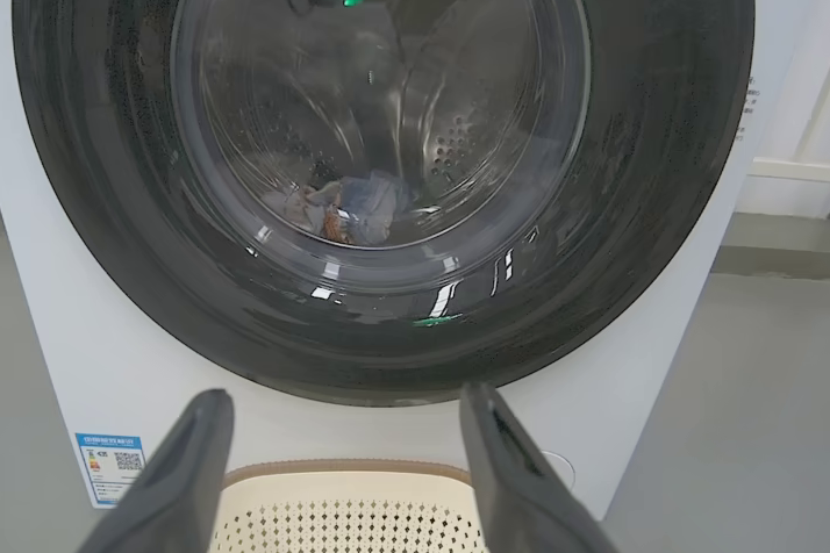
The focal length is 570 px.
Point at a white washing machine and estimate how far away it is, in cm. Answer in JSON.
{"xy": [372, 119], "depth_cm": 43.1}
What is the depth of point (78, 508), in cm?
64.7
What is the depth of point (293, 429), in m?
0.56
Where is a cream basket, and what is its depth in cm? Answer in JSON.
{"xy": [346, 543], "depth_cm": 58.6}
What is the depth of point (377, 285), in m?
0.48
